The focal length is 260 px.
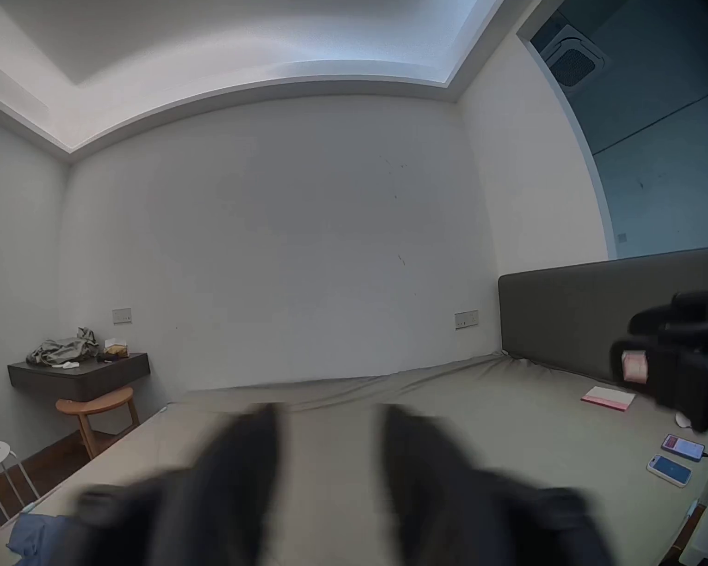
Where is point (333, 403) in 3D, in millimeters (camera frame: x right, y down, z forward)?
(-87, 538, 1093)

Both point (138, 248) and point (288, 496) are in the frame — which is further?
point (138, 248)

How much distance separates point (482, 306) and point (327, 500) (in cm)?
146.1

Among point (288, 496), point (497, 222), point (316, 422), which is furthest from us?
point (497, 222)

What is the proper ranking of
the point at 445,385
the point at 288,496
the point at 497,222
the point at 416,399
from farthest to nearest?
the point at 497,222 → the point at 445,385 → the point at 416,399 → the point at 288,496

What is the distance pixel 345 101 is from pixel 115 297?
6.719 ft

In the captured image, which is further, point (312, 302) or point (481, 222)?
point (481, 222)

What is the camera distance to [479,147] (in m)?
1.58

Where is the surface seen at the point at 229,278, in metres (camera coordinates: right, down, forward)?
(-0.699, -0.028, 1.366)

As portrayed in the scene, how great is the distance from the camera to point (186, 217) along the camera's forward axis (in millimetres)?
1345

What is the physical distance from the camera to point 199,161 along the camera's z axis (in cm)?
137.4

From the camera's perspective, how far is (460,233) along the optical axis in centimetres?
159.3

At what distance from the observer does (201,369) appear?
130.9cm

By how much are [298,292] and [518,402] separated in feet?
3.92

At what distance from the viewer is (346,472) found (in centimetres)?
59.2

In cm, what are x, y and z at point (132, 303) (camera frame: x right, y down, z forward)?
(-139.4, 11.8, 125.9)

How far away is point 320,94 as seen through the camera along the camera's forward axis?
1.51m

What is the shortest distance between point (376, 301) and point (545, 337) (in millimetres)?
968

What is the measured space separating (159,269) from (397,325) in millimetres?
1475

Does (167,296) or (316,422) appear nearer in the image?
(316,422)

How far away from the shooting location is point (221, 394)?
123.1 cm

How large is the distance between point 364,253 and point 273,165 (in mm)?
773

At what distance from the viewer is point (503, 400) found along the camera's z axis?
2.913ft
